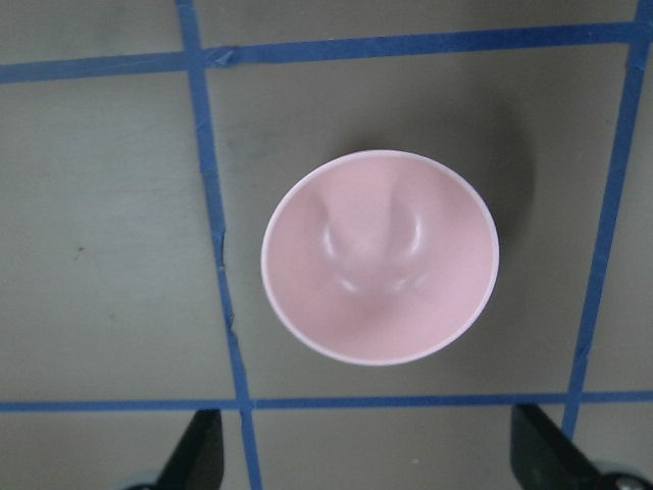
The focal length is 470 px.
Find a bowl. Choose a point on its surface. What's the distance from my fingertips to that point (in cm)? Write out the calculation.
Where the fingertips would meet: at (363, 417), depth ≈ 16.0 cm
Bowl: at (380, 252), depth ≈ 29.3 cm
Ahead = object depth - fingertip depth = 29.3 - 16.0 = 13.3 cm
Right of the fingertips ≈ 2.0 cm
Down from the fingertips ≈ -5.4 cm
Straight-line distance = √(ahead² + right² + down²) = √(13.3² + 2.0² + (-5.4)²) = 14.5 cm
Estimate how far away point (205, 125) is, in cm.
27.1
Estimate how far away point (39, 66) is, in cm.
26.2
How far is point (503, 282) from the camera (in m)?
0.302
